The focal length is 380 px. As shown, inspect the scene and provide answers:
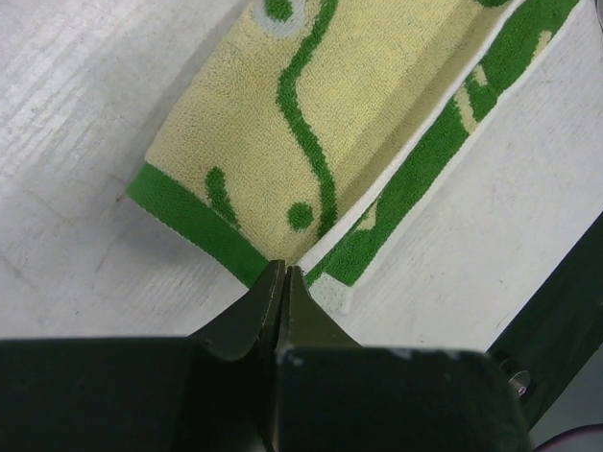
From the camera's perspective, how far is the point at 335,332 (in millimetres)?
82

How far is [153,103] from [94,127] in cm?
2.3

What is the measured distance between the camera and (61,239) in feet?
0.479

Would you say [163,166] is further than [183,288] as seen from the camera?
No

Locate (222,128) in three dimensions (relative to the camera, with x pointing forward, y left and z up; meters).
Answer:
(0.153, 0.032, 0.040)

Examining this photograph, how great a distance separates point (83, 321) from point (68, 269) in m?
0.025

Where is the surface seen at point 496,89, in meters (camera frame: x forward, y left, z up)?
(0.206, -0.107, 0.074)

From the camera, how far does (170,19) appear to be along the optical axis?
0.138 meters

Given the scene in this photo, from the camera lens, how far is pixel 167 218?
15.2 cm

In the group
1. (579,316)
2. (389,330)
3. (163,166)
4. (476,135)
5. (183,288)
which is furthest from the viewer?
(579,316)

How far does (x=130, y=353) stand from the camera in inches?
1.27

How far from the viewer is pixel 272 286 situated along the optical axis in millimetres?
114

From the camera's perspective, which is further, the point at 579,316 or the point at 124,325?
the point at 579,316

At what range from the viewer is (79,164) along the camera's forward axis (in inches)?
5.53

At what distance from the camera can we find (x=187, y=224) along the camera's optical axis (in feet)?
0.513

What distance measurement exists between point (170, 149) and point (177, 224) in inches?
1.18

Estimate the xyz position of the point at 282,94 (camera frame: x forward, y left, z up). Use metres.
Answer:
(0.160, 0.008, 0.056)

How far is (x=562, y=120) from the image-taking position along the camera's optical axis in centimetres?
23.8

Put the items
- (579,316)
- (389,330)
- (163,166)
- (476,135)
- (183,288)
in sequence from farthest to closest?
(579,316) > (389,330) > (476,135) > (183,288) > (163,166)

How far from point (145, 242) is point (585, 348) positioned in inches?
15.34

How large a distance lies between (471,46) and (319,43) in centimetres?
8.3

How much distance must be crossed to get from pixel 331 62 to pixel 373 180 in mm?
57

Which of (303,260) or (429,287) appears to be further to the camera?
(429,287)
